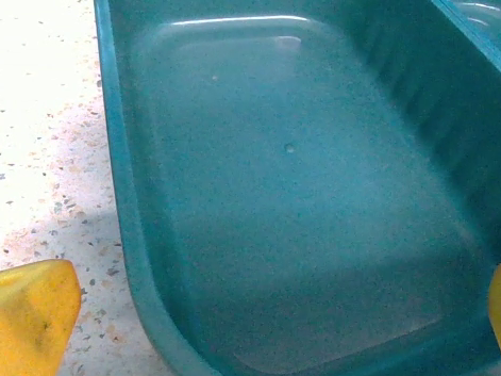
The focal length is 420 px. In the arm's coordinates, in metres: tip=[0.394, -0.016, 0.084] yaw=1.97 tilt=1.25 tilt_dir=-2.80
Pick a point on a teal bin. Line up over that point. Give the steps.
Teal bin: at (332, 165)
Where the gripper would land: (247, 369)
Error right in the picture ≈ 0.036 m
Error up in the picture ≈ 0.094 m
Picture right, in the arm's axes = (cos(yaw), sin(yaw)) = (cos(1.97), sin(1.97)) = (-0.389, 0.921)
Picture up, in the arm's axes = (-sin(yaw), cos(yaw)) = (-0.921, -0.389)
Move = error right · picture right + error up · picture up = 0.036 · (-0.389, 0.921) + 0.094 · (-0.921, -0.389) = (-0.101, -0.003) m
Goal = tip + move = (0.394, -0.016) + (-0.101, -0.003) = (0.293, -0.019) m
Distance to move = √((-0.101)² + (-0.003)²) = 0.101 m
Already lined up (within 0.02 m)? 0.101 ≥ 0.02, so no
